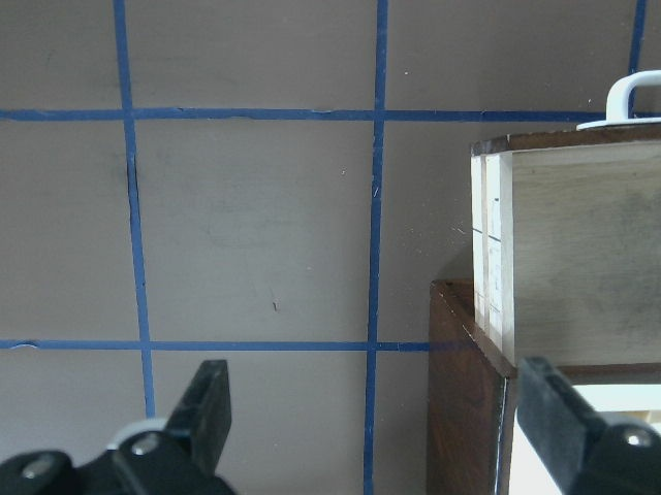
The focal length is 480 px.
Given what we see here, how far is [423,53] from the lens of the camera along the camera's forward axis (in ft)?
1.478

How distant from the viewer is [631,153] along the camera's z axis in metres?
0.349

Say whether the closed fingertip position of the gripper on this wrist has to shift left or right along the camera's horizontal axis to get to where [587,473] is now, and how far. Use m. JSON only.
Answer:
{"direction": "right", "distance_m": 0.031}

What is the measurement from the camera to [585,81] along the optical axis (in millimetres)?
458

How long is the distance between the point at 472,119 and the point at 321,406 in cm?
33.7

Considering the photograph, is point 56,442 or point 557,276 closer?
point 557,276

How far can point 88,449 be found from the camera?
53.4 cm

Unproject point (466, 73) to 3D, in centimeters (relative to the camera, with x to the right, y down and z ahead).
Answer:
(12.0, -16.3, 45.5)

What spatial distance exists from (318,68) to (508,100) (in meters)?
0.183

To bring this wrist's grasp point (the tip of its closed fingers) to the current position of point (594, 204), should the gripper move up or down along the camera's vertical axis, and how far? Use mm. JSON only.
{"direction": "up", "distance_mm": 69}

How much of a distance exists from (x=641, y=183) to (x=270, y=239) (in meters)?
0.323

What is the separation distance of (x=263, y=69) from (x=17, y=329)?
0.371m

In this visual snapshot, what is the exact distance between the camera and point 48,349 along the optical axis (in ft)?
1.668

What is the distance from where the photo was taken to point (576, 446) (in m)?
0.107

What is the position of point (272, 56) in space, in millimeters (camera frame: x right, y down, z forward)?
(-62, -177, 450)

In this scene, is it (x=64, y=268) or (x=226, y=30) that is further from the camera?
(x=64, y=268)

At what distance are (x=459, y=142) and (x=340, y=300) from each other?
19.7cm

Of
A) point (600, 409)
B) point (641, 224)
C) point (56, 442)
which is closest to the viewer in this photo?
point (600, 409)

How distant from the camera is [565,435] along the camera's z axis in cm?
11.1

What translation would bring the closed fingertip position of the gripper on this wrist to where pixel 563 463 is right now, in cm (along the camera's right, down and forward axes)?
(4.1, 1.2, -4.7)

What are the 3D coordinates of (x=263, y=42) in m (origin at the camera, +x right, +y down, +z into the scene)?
(-0.069, -0.189, 0.447)

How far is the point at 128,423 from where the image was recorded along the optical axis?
0.527m

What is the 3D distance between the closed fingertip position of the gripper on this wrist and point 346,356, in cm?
36.3

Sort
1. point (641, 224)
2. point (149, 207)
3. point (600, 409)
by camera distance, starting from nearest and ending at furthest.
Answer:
1. point (600, 409)
2. point (641, 224)
3. point (149, 207)

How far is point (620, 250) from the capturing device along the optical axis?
1.187 feet

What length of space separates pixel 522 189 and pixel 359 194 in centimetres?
16.8

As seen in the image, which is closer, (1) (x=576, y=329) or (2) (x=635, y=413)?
(2) (x=635, y=413)
